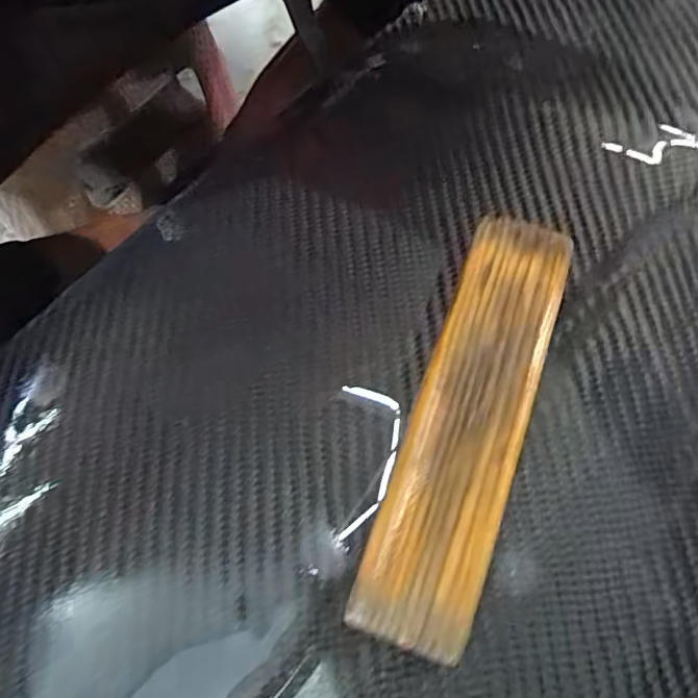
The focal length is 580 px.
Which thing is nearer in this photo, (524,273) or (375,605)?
(375,605)

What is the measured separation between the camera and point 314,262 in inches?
13.32

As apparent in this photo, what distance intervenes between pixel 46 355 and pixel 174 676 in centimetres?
14.3

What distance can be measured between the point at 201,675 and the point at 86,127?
0.445 meters

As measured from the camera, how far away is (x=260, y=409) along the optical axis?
314 mm

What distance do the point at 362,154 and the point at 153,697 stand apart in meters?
0.317

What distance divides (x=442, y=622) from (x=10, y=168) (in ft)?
1.218

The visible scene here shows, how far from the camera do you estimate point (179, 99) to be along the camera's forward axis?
0.743 m

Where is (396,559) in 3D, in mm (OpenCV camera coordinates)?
(14, 64, 176)

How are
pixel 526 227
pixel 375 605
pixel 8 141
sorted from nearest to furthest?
pixel 375 605 < pixel 526 227 < pixel 8 141

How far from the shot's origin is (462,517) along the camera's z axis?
18.0cm

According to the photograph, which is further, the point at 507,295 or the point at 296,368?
the point at 296,368

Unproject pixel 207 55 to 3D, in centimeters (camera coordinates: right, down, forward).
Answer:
(-13.3, -27.5, 54.5)

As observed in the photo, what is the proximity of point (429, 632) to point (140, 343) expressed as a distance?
19.1cm

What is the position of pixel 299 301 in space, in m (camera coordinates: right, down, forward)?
(-0.028, -0.027, 0.329)

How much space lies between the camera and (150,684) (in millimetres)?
176

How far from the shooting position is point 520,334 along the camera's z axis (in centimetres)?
20.4

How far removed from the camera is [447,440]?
0.619 ft

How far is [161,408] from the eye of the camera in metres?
0.293

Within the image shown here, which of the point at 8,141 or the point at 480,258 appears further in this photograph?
the point at 8,141

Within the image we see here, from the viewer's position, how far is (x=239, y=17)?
0.701 metres

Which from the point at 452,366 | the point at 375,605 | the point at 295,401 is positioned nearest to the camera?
the point at 375,605
